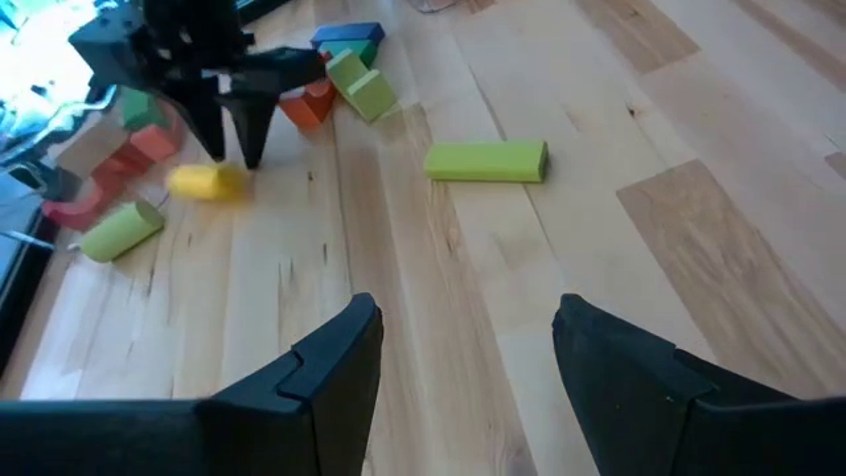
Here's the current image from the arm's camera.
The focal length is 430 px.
Determine whether the yellow-green bar at (509, 160) is narrower than 0.4 inches.
a) Yes
b) No
-> b
What is the longest dimension of the yellow-green bar at (509, 160)?
a) 12.8 inches
b) 1.5 inches
c) 3.0 inches
d) 6.2 inches
-> c
What's the range from the camera to the yellow-green bar at (509, 160)?
a) 5.0 inches
b) 10.1 inches
c) 41.2 inches
d) 20.4 inches
-> b
